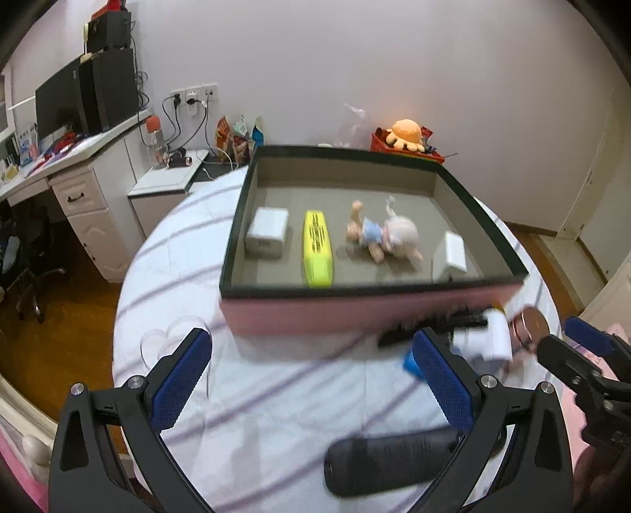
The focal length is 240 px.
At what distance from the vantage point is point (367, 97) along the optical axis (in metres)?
0.966

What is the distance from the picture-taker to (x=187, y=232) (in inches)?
9.96

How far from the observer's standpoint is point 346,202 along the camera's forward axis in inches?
12.32

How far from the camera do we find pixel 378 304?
0.164 meters

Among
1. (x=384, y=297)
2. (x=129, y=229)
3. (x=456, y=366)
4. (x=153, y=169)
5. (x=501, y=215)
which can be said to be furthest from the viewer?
(x=501, y=215)

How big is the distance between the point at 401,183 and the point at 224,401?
1.169 feet

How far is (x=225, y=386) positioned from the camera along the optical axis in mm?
149

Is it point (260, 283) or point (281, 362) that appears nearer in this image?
point (281, 362)

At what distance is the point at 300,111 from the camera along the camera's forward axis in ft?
3.315

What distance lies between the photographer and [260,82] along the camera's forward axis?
88.8 cm

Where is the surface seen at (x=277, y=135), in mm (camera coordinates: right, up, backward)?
(-164, 620, -1091)

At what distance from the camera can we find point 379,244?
23.7 cm

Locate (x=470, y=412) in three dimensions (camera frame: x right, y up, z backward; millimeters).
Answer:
(51, -48, -53)

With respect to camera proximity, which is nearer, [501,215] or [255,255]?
[255,255]

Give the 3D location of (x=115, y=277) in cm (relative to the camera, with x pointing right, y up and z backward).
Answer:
(-100.8, -9.0, -96.1)

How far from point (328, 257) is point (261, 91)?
1077 mm

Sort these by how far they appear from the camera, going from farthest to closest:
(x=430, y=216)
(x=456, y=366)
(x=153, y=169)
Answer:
(x=153, y=169)
(x=430, y=216)
(x=456, y=366)

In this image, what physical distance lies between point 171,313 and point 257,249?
10.2cm

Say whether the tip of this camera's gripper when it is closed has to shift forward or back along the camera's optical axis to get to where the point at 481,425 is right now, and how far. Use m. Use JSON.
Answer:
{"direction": "back", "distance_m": 0.088}

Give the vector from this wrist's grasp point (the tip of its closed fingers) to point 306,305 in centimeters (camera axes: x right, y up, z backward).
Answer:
(-0.2, 0.5, -2.6)

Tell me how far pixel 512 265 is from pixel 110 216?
1.153m

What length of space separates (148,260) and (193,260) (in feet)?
0.191

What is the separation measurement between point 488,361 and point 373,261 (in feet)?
0.486

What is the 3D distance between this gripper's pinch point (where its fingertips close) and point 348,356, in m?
0.066

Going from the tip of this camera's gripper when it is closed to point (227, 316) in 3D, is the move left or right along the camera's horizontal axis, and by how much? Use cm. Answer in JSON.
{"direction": "left", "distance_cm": 5.8}

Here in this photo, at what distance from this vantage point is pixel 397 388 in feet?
0.517

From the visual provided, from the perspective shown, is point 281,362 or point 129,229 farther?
point 129,229
